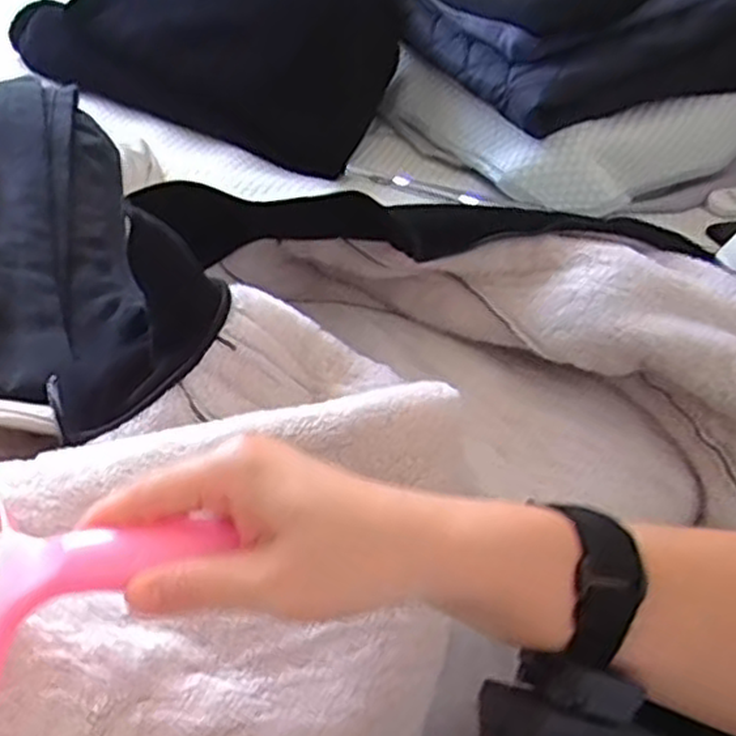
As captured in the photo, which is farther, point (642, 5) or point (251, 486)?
point (642, 5)

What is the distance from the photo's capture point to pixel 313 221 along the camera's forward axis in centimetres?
57.1

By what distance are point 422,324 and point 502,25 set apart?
0.412 metres

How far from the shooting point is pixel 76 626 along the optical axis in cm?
33.0

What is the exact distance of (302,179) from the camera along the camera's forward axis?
87.9 cm

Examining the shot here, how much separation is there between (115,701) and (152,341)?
252 millimetres

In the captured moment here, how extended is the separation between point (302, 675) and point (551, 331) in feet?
1.070

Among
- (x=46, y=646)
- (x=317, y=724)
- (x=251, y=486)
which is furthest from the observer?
(x=317, y=724)

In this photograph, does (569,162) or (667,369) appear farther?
(569,162)

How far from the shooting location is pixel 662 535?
0.332 meters

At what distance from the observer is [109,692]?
0.312m

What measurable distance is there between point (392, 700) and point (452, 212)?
38.2 cm

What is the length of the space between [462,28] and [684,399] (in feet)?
1.801

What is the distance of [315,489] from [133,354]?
11.03 inches

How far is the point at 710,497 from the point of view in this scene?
23.05 inches

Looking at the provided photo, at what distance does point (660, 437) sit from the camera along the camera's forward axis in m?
0.603

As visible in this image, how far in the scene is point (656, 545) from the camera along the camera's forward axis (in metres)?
0.328

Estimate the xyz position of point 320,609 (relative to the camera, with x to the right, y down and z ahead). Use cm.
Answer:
(-1.7, 8.6, 26.2)

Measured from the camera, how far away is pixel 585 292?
1.918ft

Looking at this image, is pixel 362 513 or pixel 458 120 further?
pixel 458 120

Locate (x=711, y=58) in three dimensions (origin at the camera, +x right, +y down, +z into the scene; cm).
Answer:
(34.2, -31.0, 88.7)

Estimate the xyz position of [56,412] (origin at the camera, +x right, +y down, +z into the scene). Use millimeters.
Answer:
(-199, 28, 463)

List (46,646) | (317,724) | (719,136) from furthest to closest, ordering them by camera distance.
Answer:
(719,136), (317,724), (46,646)
